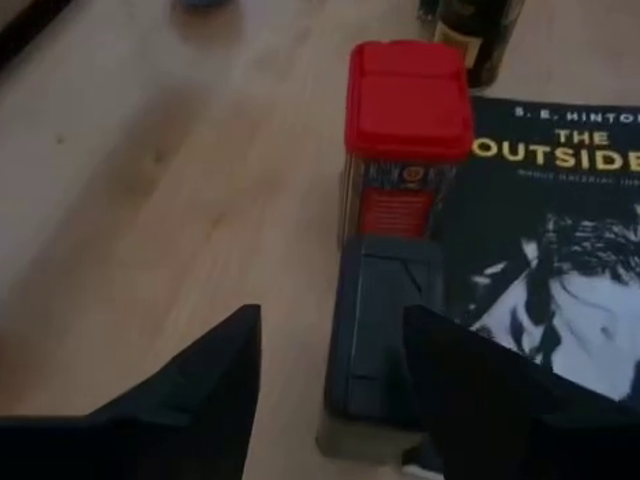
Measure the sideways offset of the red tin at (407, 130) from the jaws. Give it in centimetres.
3.2 centimetres right
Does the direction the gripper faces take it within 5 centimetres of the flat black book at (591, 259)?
no
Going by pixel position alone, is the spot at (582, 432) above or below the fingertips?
below
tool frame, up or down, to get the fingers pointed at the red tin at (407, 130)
up
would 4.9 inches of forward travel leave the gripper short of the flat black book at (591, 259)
no
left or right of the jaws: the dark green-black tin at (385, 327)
right
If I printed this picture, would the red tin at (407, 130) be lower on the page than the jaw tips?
no
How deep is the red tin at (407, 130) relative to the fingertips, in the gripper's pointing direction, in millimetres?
~73 millimetres
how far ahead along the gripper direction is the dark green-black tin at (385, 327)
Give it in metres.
~0.012 metres
